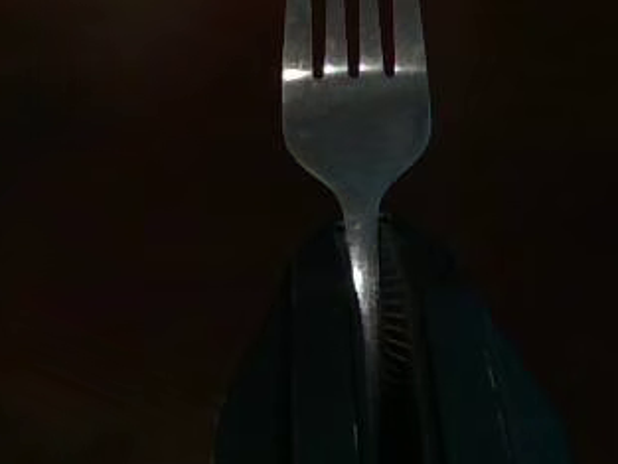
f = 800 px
(1) Point to the fork, then give the depth in metres. Answer "n/a" if you can't see it.
Solution: (356,81), 0.120 metres
(2) Which is farther out, the point at (417,314) or the point at (352,125)?
Solution: The point at (352,125) is more distant.
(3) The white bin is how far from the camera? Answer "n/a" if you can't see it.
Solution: n/a
(4) At what distance from the camera does the point at (143,137) appear?
Solution: Depth: 0.264 metres.
